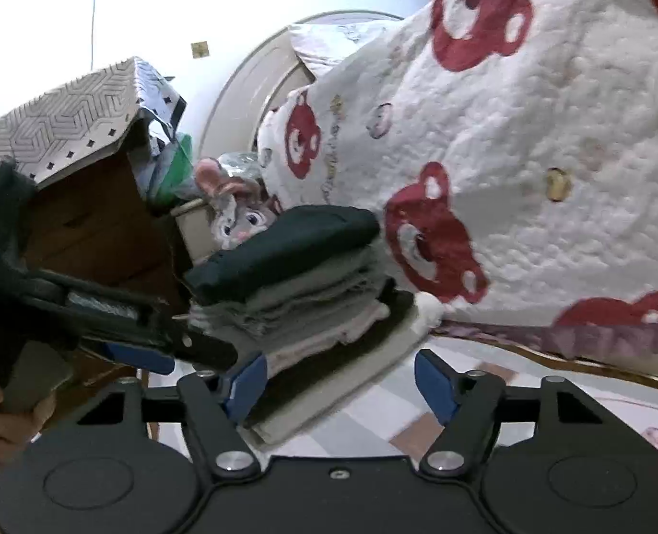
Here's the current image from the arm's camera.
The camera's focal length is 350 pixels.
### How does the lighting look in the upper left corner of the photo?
It is very bright, so the wall there looks washed out.

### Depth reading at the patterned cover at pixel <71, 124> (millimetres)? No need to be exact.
567

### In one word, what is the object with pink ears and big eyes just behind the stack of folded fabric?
toy

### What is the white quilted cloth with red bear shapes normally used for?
covering a bed

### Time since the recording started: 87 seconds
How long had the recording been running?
The recording had been running for 87 seconds.

